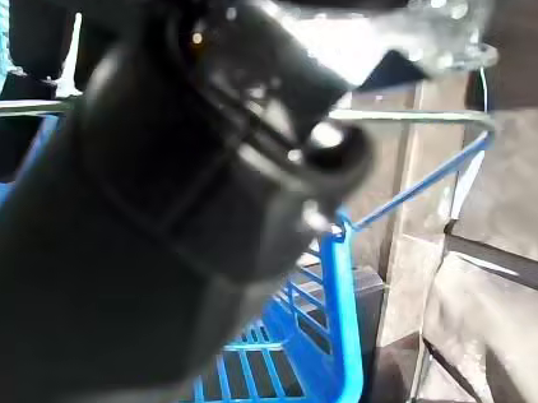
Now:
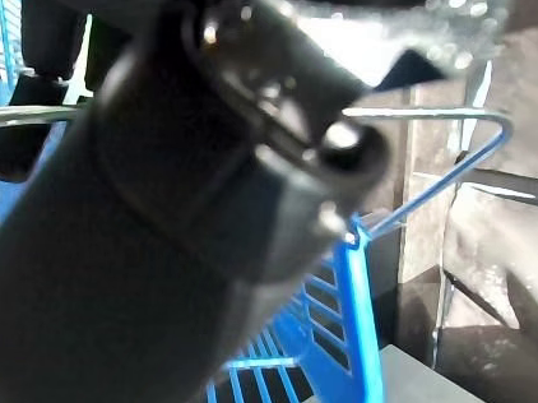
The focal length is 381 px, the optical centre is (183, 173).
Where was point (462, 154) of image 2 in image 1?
[451, 221]
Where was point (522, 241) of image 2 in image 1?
[504, 319]
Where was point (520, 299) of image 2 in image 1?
[498, 378]
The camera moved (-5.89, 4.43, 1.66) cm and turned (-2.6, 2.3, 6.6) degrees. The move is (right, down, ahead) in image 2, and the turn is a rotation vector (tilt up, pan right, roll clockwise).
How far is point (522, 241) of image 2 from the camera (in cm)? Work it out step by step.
In image 1: (504, 319)
Lens distortion: small
Corrected for the turn = (504, 319) rotated by (2.6, -2.3, -6.6) degrees = (487, 260)
Shift in x = 487 - 522 = -35 px
Pixels from centre = 487 - 183 = 304 px
Depth = (focal length · move right - pixels from centre · move ahead) / shift = (381 · (-5.89) - 304 · 1.66) / (-35) = (-2244.09 - 504.64) / (-35) = -2748.73 / (-35) = 78.5 cm
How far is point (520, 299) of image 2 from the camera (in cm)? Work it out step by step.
In image 1: (498, 378)
Lens distortion: small
Corrected for the turn = (498, 378) rotated by (2.6, -2.3, -6.6) degrees = (486, 316)
Shift in x = 486 - 520 = -34 px
Pixels from centre = 486 - 183 = 303 px
Depth = (focal length · move right - pixels from centre · move ahead) / shift = (381 · (-5.89) - 303 · 1.66) / (-34) = (-2244.09 - 502.98) / (-34) = -2747.07 / (-34) = 80.8 cm
